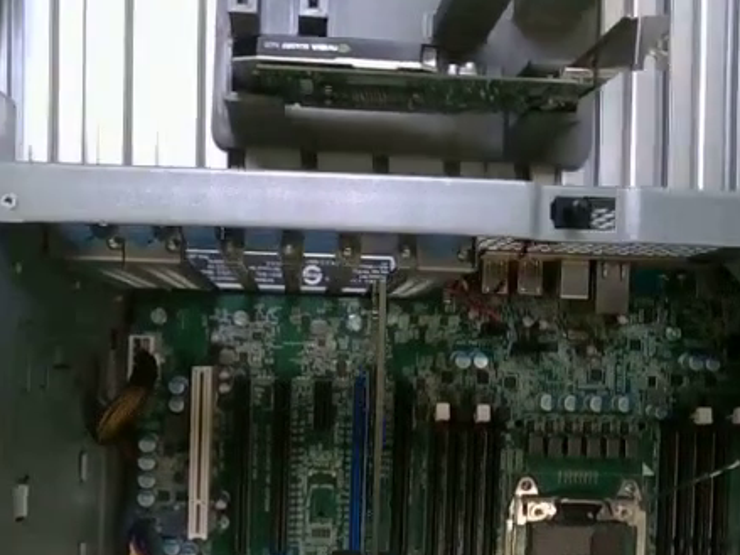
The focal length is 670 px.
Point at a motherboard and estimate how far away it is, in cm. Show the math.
Position in the image: (526, 407)
Opposite edges: (135, 459), (659, 459)
Span in pixels = 659 − 135 = 524 px
Real span ≈ 27.4 cm
Depth = focal length × real span ÷ span in pixels = 670 × 27.4 ÷ 524 = 35.0 cm
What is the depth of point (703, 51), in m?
0.372
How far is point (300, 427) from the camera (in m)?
0.344
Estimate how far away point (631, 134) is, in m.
0.369
